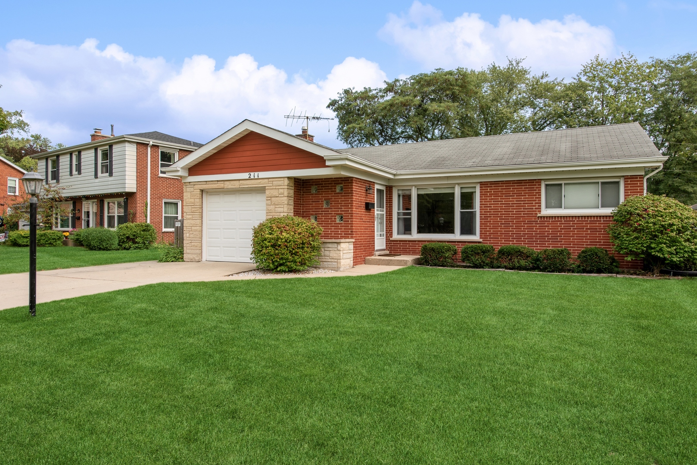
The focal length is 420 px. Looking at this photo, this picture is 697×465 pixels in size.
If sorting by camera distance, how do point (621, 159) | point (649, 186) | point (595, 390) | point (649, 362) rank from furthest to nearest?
point (649, 186), point (621, 159), point (649, 362), point (595, 390)

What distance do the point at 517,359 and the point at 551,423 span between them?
126 cm

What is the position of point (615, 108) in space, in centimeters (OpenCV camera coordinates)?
(1720, -801, 2731)

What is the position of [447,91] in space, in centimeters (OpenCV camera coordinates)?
(730, -1040, 3114)

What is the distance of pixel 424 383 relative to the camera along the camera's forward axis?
3525 millimetres

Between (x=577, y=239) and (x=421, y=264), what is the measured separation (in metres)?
4.13

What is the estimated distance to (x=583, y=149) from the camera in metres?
11.9

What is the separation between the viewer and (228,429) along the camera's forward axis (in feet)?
9.16

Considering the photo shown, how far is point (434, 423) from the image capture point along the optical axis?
2.86 meters

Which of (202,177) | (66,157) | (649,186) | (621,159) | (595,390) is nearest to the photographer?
(595,390)

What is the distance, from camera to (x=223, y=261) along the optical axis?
39.7 feet

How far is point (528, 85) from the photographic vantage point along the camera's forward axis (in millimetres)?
31781

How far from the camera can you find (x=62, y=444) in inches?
103

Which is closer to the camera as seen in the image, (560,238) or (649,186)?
(560,238)

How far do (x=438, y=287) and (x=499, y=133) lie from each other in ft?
91.0

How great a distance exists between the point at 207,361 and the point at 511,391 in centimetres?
271

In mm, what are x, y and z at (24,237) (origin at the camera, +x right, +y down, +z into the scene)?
(-14677, 205, 19188)

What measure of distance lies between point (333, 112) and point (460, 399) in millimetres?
34660

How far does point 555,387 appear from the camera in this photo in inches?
136

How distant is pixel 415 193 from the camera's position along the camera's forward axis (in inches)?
522

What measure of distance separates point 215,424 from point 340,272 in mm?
7270

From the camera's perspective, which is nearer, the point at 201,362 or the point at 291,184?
the point at 201,362

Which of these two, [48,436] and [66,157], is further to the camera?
[66,157]
